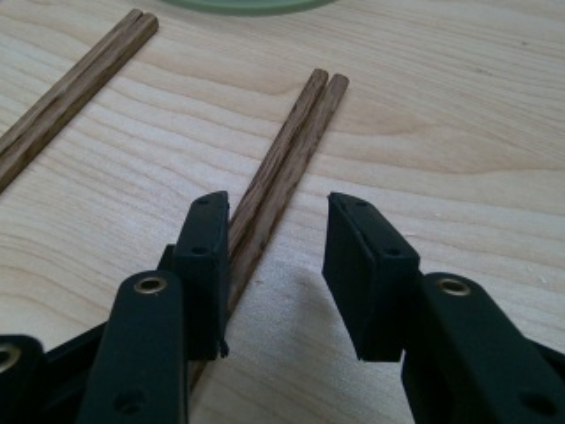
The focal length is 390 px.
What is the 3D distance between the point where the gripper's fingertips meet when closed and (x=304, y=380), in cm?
4.1

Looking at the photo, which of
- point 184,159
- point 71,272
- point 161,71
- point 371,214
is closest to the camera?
point 371,214

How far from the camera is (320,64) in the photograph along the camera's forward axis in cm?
17.1

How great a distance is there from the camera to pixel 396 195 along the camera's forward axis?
13.9 cm

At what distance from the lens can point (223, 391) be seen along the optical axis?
10.0 cm

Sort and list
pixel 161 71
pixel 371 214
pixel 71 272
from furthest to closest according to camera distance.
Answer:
pixel 161 71
pixel 71 272
pixel 371 214

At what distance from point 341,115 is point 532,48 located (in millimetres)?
107

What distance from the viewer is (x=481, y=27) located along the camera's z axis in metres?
0.197

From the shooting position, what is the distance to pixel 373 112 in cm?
15.9

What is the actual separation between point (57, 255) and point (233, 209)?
0.058 metres

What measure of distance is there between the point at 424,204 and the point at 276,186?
52 mm

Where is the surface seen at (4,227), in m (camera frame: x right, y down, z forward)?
(-0.090, 0.005, 0.116)

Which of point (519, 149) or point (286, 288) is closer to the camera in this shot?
point (286, 288)

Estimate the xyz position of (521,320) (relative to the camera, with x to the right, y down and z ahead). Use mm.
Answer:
(70, 32, 120)

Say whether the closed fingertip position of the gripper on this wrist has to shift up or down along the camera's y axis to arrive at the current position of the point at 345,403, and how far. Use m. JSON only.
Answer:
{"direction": "down", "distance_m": 0.044}

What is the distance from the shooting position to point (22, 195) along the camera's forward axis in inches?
4.84

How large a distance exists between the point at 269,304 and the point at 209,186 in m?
0.046

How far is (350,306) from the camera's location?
3.24 inches

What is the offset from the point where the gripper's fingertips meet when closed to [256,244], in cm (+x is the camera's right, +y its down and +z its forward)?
(-0.6, 0.4, 0.7)

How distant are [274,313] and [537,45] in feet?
0.600

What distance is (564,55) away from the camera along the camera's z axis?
7.47 inches

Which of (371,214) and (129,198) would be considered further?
(129,198)

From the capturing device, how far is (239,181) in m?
0.135

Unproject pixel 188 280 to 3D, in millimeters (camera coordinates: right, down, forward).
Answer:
(-18, 13, 70)

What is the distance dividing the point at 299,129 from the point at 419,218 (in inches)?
2.09

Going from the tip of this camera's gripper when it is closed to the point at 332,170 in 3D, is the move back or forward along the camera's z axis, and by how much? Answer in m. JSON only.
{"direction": "forward", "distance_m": 0.029}

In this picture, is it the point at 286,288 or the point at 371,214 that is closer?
the point at 371,214
